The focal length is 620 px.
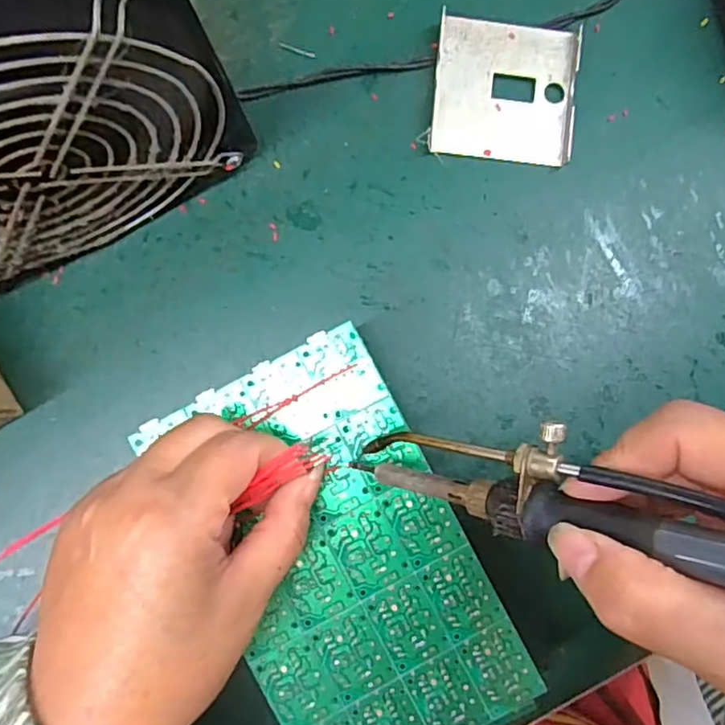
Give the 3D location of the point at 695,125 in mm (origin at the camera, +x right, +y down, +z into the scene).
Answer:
(169, -119, 307)

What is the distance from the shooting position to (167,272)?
1.008 ft

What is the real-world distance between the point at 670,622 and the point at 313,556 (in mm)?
145

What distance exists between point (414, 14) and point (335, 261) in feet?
0.417

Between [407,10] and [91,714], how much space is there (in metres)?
0.321

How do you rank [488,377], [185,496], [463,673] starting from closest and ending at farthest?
1. [185,496]
2. [463,673]
3. [488,377]

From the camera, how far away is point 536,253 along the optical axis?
30.4 cm

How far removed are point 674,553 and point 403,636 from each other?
0.428 ft

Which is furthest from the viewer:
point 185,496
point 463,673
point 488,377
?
point 488,377

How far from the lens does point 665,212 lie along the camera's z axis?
0.303 metres

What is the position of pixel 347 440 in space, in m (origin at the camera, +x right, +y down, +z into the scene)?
(-0.005, 0.033, 0.258)

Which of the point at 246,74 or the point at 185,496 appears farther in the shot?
the point at 246,74

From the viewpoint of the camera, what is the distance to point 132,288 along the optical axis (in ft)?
1.009

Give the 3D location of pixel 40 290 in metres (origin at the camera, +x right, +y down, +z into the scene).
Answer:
(-0.151, -0.033, 0.308)

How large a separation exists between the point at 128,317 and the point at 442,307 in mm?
151

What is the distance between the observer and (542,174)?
305mm

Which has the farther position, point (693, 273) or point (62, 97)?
point (693, 273)

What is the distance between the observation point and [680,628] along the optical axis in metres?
0.151

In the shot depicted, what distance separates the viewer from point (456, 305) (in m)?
0.303

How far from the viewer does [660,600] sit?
0.153m

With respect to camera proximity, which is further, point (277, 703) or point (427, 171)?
point (427, 171)

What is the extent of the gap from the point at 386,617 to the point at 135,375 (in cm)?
16.2

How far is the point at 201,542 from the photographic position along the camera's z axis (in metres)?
0.194
